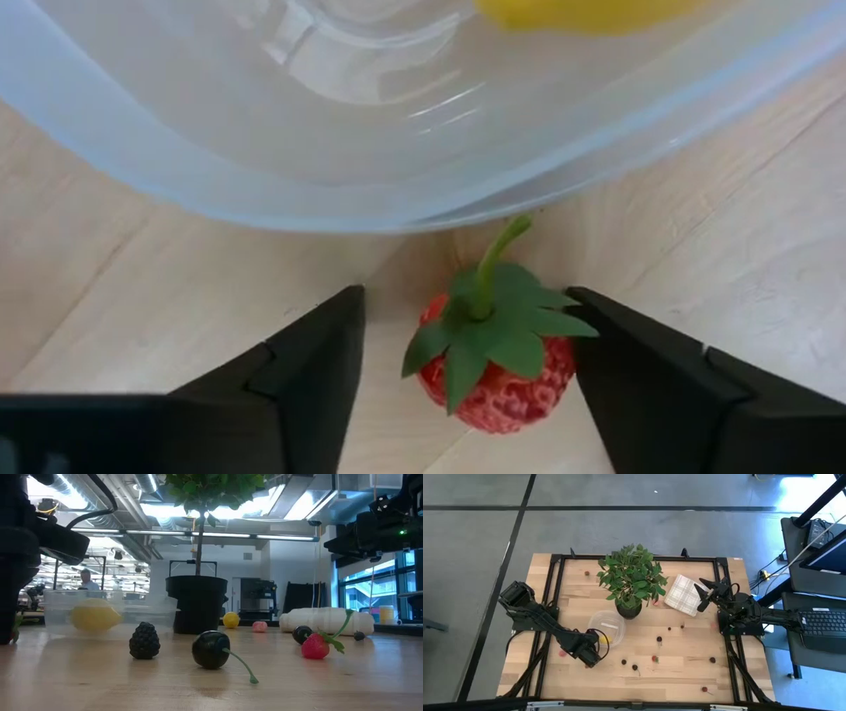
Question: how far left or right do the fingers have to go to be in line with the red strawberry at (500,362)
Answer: Right by 0.6 cm

